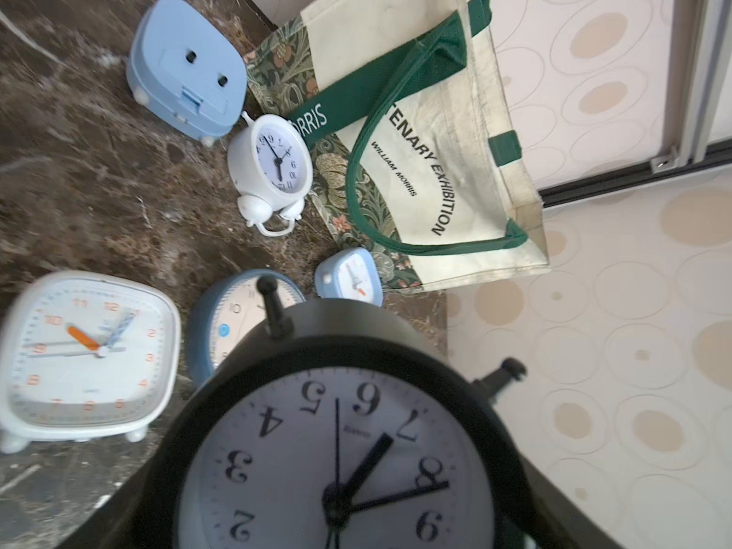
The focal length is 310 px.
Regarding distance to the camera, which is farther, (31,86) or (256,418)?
(31,86)

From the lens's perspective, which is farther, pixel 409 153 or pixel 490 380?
pixel 409 153

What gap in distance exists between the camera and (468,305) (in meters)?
0.80

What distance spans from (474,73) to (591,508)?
0.68m

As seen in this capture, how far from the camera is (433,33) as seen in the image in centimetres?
23.4

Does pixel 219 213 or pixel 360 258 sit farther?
pixel 360 258

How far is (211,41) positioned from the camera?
0.27 meters

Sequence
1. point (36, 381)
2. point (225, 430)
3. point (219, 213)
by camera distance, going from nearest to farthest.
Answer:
1. point (225, 430)
2. point (36, 381)
3. point (219, 213)

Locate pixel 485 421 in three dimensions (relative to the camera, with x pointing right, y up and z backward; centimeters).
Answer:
(2.5, -2.9, -6.8)

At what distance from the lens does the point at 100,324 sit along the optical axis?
182mm

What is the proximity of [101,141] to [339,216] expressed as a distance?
0.27 metres

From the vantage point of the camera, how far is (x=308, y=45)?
0.30 m

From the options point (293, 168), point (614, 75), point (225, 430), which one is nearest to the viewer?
point (225, 430)

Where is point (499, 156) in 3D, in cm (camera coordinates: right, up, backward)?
(17.8, 15.0, -44.2)

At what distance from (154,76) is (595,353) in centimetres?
77.2

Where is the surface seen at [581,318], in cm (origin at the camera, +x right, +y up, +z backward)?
(41.9, -8.1, -66.2)

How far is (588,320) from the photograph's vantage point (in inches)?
25.77

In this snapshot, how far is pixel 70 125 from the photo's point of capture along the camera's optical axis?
20.6cm

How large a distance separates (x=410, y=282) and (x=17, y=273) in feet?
1.27

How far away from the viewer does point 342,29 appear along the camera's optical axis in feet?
0.93

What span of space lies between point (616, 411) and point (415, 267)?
1.545 ft

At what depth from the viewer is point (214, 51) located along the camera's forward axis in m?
0.27

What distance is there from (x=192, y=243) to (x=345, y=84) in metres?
0.20
